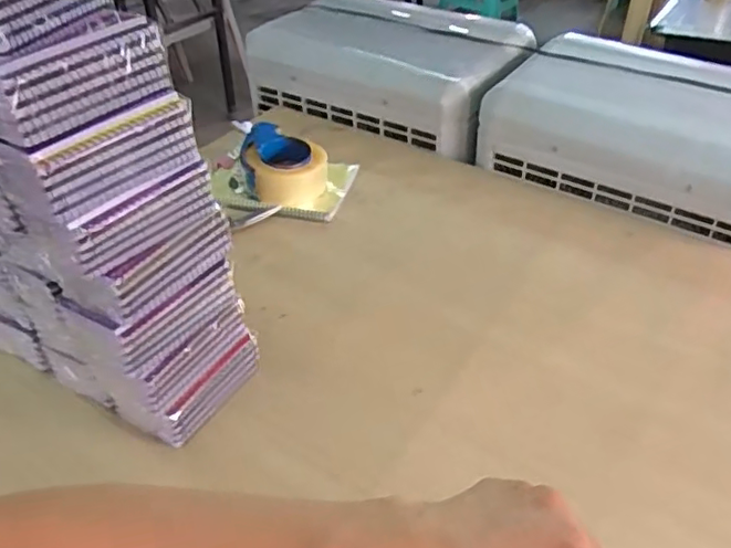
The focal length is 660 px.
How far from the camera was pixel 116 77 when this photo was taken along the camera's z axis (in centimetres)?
52.1

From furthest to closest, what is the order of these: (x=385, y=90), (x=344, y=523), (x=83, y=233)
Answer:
(x=385, y=90) → (x=83, y=233) → (x=344, y=523)

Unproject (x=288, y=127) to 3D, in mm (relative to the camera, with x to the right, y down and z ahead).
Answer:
(-156, -298, 1348)

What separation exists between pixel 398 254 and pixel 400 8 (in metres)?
0.798

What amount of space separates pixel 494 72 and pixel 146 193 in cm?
84.3

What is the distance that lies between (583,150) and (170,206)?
27.31 inches

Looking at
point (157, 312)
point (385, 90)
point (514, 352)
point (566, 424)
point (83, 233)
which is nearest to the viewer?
point (83, 233)

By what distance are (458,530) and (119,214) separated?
36.1 cm

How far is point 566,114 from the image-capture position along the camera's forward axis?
3.328 feet

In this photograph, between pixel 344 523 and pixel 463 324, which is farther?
pixel 463 324

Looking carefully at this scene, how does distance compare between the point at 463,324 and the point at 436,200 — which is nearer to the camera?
the point at 463,324

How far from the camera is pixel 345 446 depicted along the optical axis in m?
0.720

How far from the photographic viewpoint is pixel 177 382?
0.661 metres

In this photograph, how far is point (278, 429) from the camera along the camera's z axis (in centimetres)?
73.4

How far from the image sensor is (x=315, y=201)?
105.0cm

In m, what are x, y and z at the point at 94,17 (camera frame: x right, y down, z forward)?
(-0.221, -0.211, 0.547)

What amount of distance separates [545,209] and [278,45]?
0.722 m

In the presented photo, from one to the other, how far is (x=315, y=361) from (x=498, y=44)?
803mm

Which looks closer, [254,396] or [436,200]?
[254,396]

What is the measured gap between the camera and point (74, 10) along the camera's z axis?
533 mm

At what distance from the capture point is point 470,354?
2.566 ft

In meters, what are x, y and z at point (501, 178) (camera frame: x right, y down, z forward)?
(0.233, -0.164, 1.121)

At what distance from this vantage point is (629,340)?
79.4 centimetres
